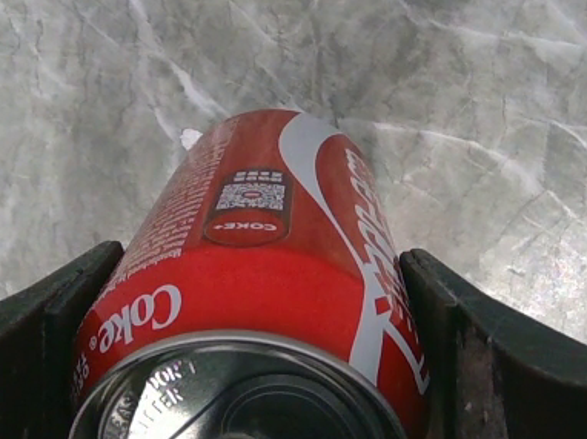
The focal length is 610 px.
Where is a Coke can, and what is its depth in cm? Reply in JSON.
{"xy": [251, 378], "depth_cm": 9.8}
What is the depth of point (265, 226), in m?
0.118
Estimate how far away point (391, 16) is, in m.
0.178
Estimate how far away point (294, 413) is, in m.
0.099
